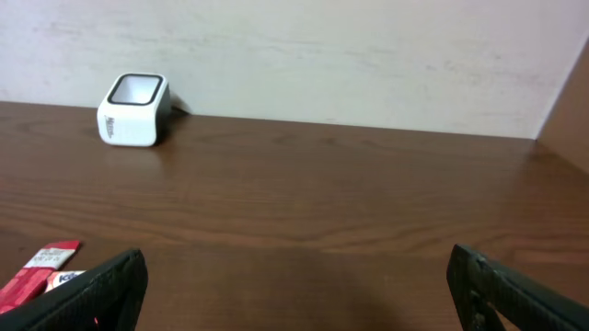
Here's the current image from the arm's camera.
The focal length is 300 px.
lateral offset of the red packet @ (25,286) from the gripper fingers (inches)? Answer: Left 8.8 in.
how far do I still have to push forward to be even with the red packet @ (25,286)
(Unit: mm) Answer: 110 mm.
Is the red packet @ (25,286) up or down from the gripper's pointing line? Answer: Down.
